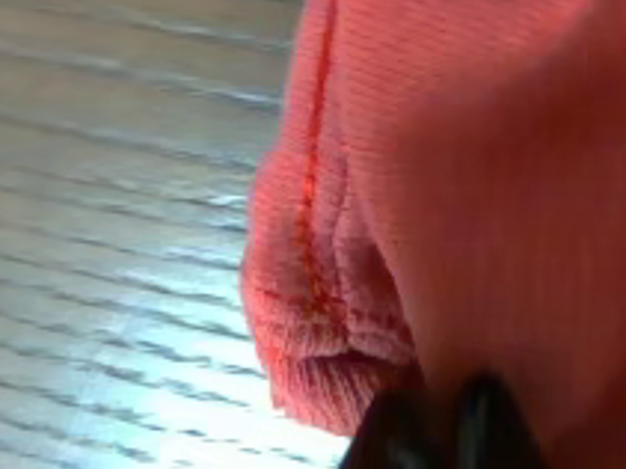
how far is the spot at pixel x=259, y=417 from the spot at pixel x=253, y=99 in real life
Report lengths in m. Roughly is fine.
Roughly 0.03 m in a straight line.
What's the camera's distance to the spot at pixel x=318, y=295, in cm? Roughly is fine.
The camera is 10 cm from the spot at pixel x=318, y=295.
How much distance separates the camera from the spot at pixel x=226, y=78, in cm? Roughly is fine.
The spot at pixel x=226, y=78 sits about 10 cm away.
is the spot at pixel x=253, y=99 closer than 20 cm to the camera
Yes.
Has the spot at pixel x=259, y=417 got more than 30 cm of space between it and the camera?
No.
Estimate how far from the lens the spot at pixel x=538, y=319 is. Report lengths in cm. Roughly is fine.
I'd say 10 cm.
